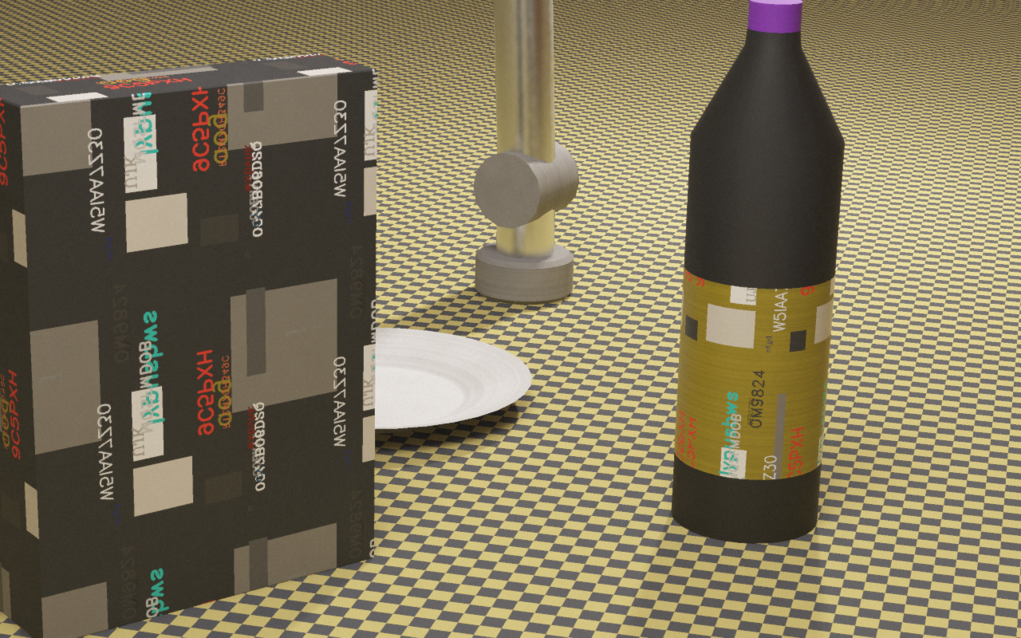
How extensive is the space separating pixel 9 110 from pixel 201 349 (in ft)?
0.536

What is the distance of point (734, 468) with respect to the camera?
1.208 metres

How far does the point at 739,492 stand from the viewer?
1.212 m

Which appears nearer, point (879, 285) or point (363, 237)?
point (363, 237)

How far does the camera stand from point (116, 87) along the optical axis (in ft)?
3.400

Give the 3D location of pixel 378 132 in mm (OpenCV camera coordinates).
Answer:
(-146, -206, 2308)

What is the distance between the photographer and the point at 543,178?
1.652 metres

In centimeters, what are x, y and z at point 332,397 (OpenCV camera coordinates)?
(-9.7, 4.3, 113.9)

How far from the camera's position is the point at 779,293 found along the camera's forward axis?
1176 millimetres

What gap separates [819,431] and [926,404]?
26.8 centimetres

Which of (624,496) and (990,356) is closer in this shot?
(624,496)

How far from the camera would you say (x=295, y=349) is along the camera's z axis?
1.116 metres

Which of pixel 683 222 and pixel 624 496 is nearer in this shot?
pixel 624 496

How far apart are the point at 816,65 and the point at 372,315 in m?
1.757

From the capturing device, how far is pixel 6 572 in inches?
42.88

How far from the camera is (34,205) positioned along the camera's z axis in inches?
39.44

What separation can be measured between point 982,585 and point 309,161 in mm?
443
